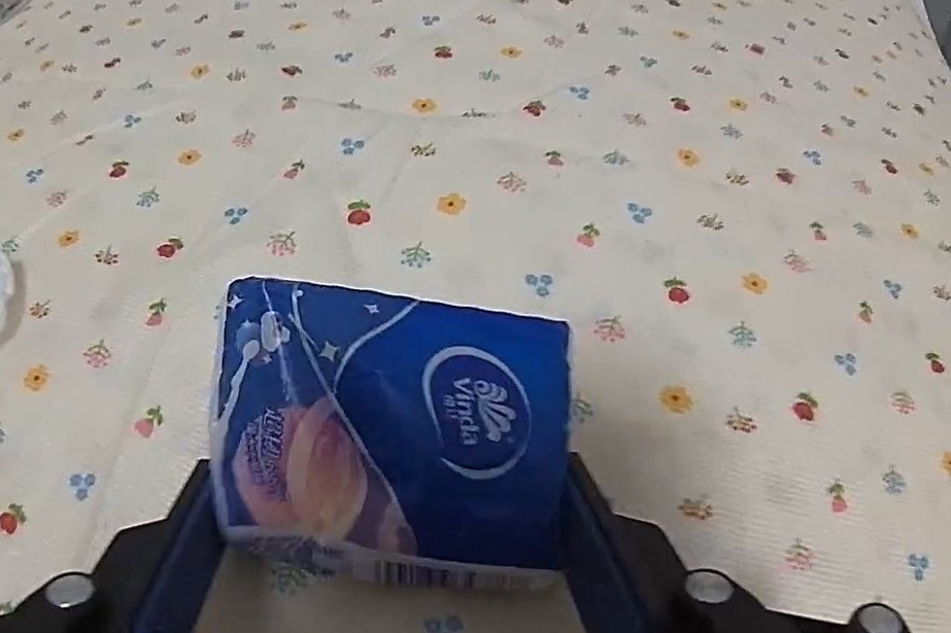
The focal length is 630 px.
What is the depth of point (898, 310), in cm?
14.3
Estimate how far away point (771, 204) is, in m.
0.17
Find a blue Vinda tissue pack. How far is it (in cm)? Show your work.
Pixel: (386, 435)
Endpoints: (213, 418), (566, 453)
Apparent span = sqrt((566 - 213)^2 + (453 - 418)^2) = 355 px
Physical span ≈ 6.3 cm
Distance from the camera = focal length * physical span / apparent span = 630 * 6.3 / 355 = 11.2 cm
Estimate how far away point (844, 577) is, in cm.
10.4
